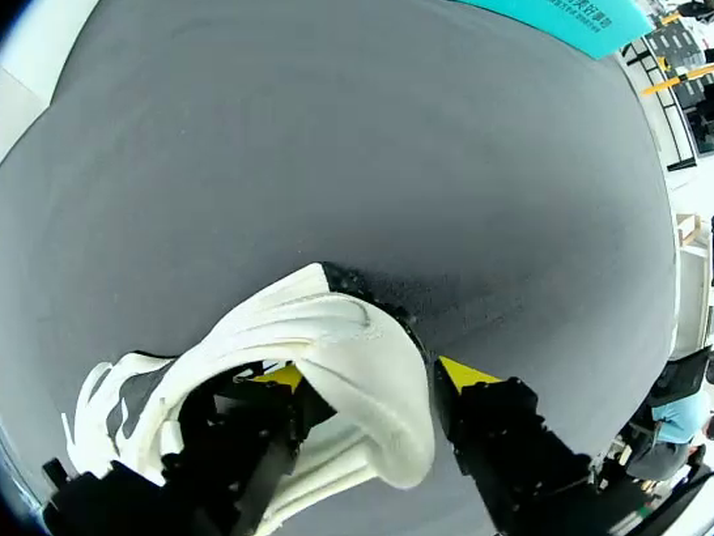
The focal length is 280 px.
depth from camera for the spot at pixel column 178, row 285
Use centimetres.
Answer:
Roughly 14.9 centimetres from the viewpoint.
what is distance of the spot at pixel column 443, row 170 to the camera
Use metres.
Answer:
Its depth is about 0.176 metres.
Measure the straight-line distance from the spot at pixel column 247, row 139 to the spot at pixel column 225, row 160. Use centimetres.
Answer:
Straight line: 1.9 centimetres.
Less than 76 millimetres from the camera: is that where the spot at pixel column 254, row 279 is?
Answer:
no
